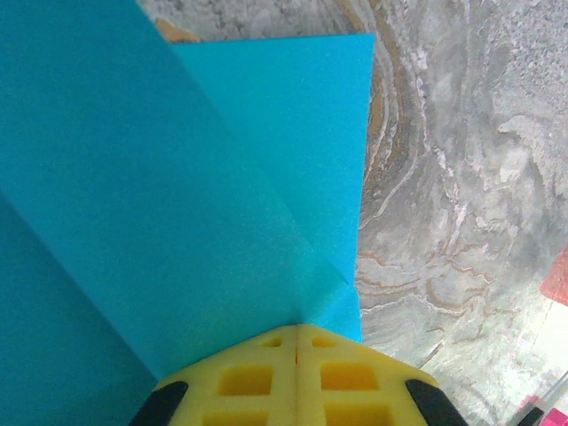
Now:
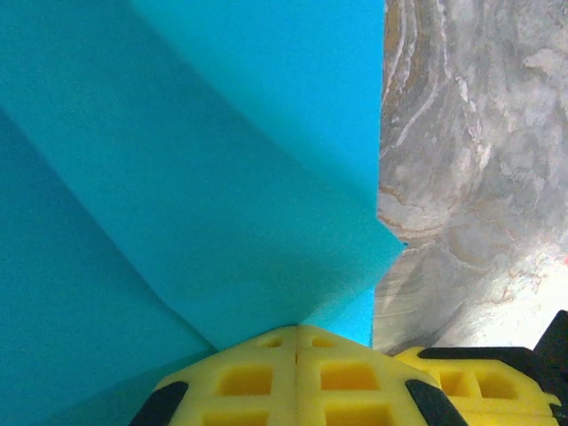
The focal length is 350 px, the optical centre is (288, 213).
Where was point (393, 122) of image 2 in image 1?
[375, 195]
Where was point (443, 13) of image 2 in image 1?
[423, 97]
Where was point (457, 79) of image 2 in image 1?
[435, 151]
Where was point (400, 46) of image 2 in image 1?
[383, 130]
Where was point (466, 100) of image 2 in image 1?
[444, 168]
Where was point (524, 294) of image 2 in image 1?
[498, 329]
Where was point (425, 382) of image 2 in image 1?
on the gripper
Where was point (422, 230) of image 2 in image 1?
[400, 285]
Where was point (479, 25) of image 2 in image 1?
[457, 103]
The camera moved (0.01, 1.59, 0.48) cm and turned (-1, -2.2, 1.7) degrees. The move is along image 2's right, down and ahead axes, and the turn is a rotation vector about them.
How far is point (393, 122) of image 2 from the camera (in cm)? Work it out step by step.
In image 1: (375, 195)
Lens distortion: small
Corrected for the turn = (375, 195) rotated by (1, 2.2, -1.7) degrees = (389, 186)
Disparity in y = 186 − 122 = 64 px
Pixels from centre = 186 − 213 = -27 px
Depth = (focal length × move down − pixels from centre × move ahead) / disparity = (350 × 1.59 − (-27) × 0.48) / 64 = (556.5 − (-12.96)) / 64 = 569.46 / 64 = 8.9 cm
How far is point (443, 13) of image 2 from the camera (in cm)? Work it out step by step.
In image 1: (423, 97)
Lens distortion: small
Corrected for the turn = (423, 97) rotated by (1, 2.2, -1.7) degrees = (436, 84)
Disparity in y = 84 − 13 = 71 px
Pixels from centre = 84 − 213 = -129 px
Depth = (focal length × move down − pixels from centre × move ahead) / disparity = (350 × 1.59 − (-129) × 0.48) / 71 = (556.5 − (-61.92)) / 71 = 618.42 / 71 = 8.7 cm
